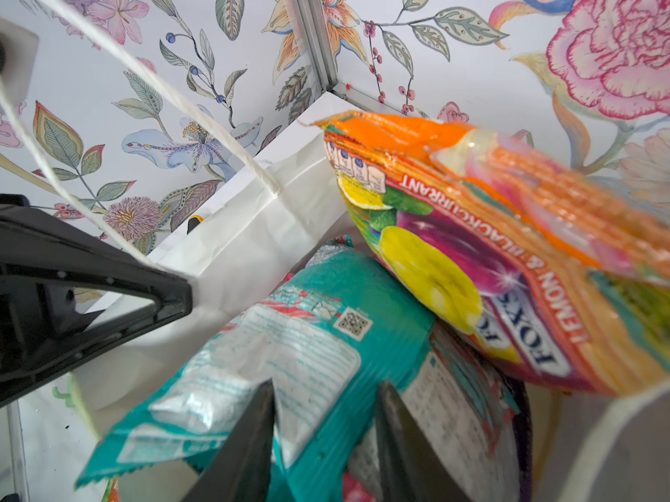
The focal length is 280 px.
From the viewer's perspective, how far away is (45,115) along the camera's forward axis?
33.3cm

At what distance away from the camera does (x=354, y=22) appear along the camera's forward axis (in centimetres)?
43.5

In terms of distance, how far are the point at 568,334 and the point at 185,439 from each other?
117mm

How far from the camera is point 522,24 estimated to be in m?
0.29

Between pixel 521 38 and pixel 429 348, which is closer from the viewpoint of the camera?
pixel 429 348

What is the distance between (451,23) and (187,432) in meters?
0.44

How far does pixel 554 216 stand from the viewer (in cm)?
7.2

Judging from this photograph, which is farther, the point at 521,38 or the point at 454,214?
the point at 521,38

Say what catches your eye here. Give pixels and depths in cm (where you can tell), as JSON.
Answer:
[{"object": "white rope handle", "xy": [174, 96]}, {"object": "teal packet", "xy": [322, 330], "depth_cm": 10.8}]

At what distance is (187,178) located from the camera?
0.51m

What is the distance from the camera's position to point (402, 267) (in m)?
0.13

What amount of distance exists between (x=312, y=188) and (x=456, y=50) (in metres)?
0.34

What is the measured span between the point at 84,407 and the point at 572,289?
184 mm

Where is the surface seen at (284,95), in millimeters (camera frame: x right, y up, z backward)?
(-101, 293, -545)

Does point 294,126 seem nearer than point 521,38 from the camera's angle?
No

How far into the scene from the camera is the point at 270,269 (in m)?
0.15

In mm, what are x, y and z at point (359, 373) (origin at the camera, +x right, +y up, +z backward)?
(8, -39, -99)

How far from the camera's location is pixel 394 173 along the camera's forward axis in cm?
10.0
